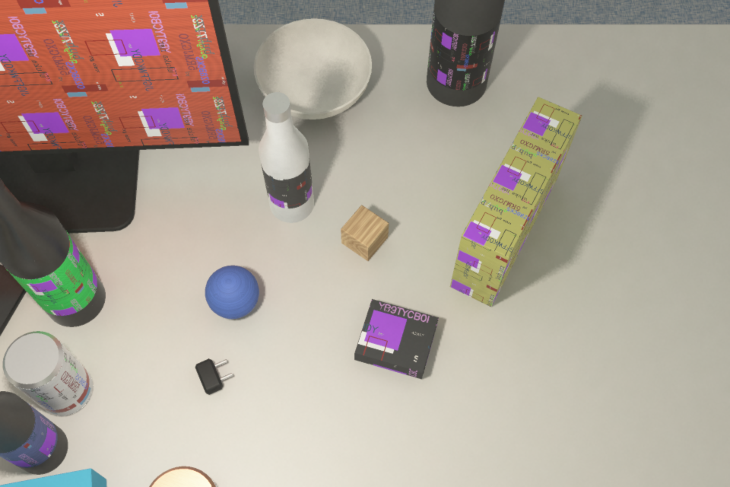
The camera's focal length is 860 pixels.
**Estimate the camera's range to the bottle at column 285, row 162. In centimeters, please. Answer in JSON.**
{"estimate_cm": 102.1}

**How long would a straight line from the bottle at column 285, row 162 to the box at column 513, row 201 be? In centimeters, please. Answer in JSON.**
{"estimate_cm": 27.1}

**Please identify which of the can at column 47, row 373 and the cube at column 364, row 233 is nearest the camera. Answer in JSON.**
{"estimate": "can"}

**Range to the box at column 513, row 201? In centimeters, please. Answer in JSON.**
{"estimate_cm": 99.6}

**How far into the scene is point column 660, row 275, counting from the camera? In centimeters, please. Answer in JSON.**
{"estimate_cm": 111.9}

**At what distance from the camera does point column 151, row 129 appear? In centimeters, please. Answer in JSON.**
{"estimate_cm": 107.7}

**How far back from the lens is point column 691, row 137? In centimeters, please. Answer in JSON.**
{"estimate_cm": 121.2}

